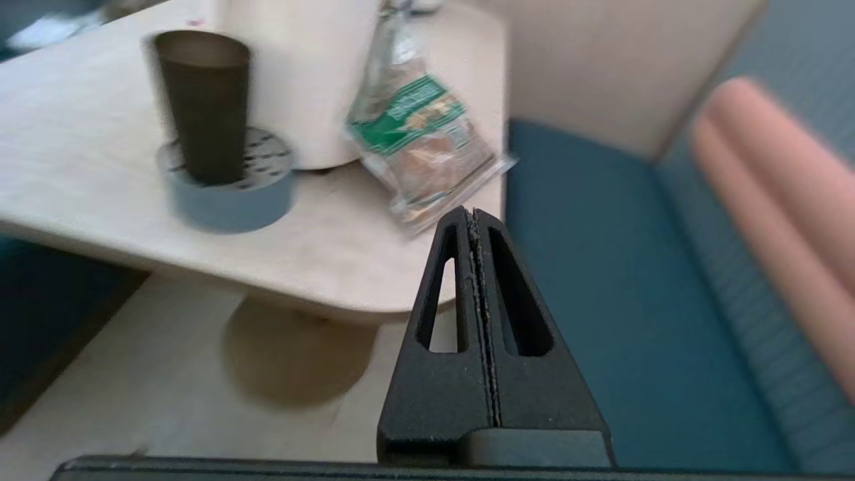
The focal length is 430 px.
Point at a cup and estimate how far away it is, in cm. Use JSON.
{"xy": [191, 87], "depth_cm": 31.8}
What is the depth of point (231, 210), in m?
0.393
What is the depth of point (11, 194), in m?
0.398
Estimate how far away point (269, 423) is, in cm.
93.3
